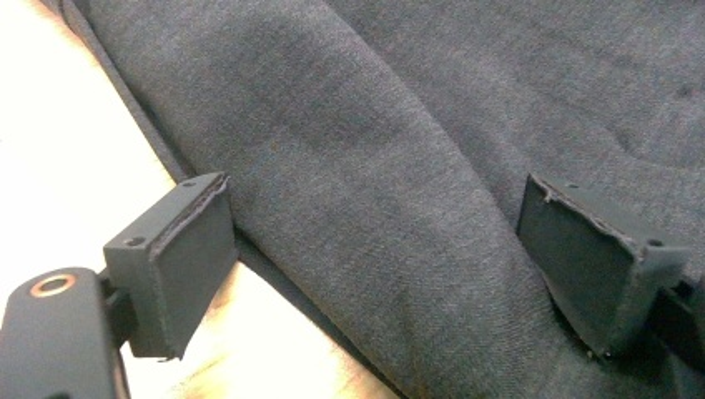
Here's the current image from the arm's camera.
Need depth of the surface at (236, 70) from the camera. Report lengths in inches. Along the camera's viewing axis, the surface at (236, 70) is 4.1 inches out.
Need depth of the bare table at (50, 150) from the camera. Report lengths in inches. Along the camera's viewing axis, the bare table at (50, 150) is 5.0 inches out.
Need depth of the cloth at (374, 150) from the camera. Report lengths in inches. Along the camera's viewing axis, the cloth at (374, 150) is 3.9 inches out.
Need depth of the surface at (567, 238) from the camera. Report lengths in inches. Along the camera's viewing axis, the surface at (567, 238) is 3.1 inches out.
